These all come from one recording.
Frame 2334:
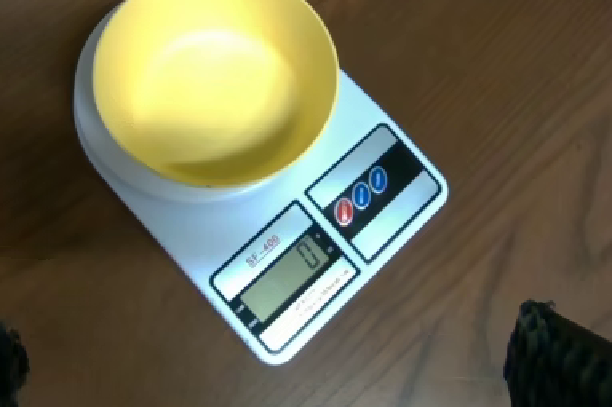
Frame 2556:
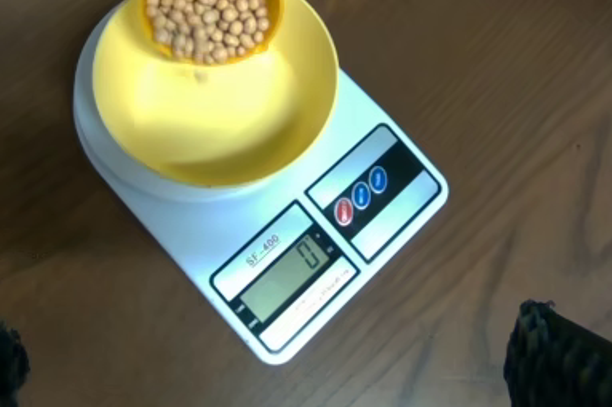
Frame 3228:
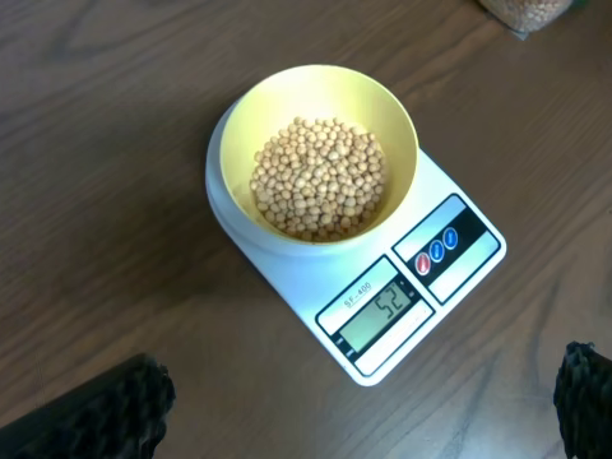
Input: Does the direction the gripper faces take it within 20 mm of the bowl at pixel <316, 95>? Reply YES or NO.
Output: NO
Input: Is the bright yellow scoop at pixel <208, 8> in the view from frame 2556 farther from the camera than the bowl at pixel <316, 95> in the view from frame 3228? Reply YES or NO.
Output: NO
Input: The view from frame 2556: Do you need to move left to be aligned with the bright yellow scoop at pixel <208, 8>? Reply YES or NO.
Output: YES
